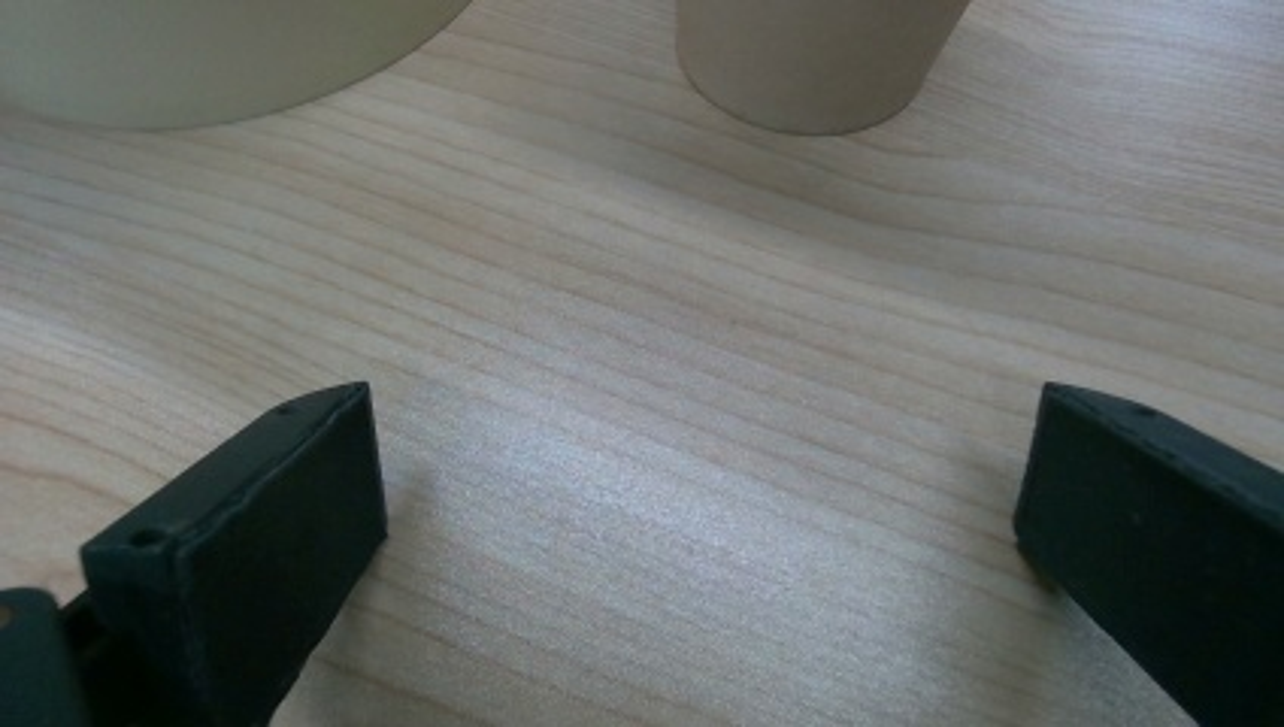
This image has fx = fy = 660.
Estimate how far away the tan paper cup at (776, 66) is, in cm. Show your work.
Real span ≈ 4.7 cm
Edge pixels: (685, 66), (928, 66)
Span in pixels = 928 − 685 = 243 px
Depth = focal length × real span ÷ span in pixels = 660 × 4.7 ÷ 243 = 12.8 cm
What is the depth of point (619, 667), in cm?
9.0
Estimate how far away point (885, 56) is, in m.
0.117
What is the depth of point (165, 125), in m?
0.134
